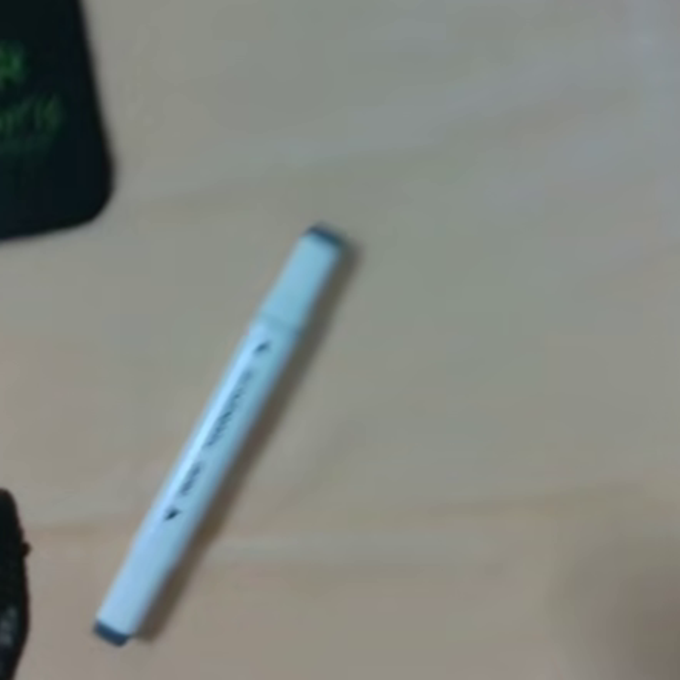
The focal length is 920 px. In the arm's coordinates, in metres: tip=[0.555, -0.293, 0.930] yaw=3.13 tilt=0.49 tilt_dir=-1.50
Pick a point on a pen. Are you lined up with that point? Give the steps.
Pen: pixel (225, 436)
Going straight down, the gripper lands at: (381, 460)
Gap right in the picture: about -0.050 m
Gap up in the picture: about 0.009 m
Picture right, in the arm's axes = (cos(yaw), sin(yaw)) = (cos(3.13), sin(3.13)) = (-1.000, 0.012)
Picture up, in the arm's axes = (-sin(yaw), cos(yaw)) = (-0.012, -1.000)
Move = gap right * picture right + gap up * picture up = -0.050 * (-1.000, 0.012) + 0.009 * (-0.012, -1.000) = (0.050, -0.010) m
Goal = tip + move = (0.555, -0.293) + (0.050, -0.010) = (0.605, -0.303) m
Length of the move = sqrt(0.050^2 + (-0.010)^2) = 0.051 m
Lined up (within 0.02 m)? 0.051 >= 0.02, so no
